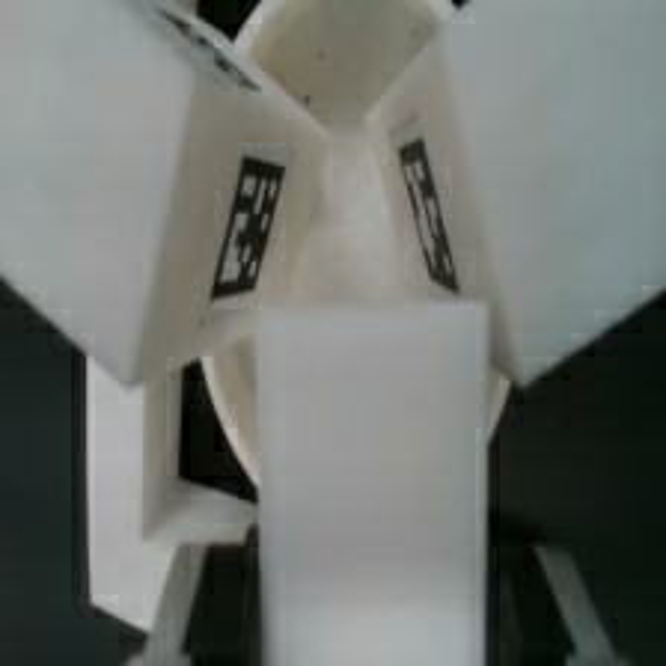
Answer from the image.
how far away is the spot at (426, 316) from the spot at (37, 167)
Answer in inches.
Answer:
2.6 inches.
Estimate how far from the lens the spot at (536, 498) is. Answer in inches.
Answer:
6.8 inches.
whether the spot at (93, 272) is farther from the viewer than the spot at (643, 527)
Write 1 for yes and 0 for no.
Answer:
0
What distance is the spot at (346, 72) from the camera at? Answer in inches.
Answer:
6.0 inches.
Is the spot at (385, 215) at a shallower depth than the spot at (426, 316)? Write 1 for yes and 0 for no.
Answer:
0
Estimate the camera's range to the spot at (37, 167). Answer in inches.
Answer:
3.1 inches.
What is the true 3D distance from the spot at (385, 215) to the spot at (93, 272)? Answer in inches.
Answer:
3.8 inches.
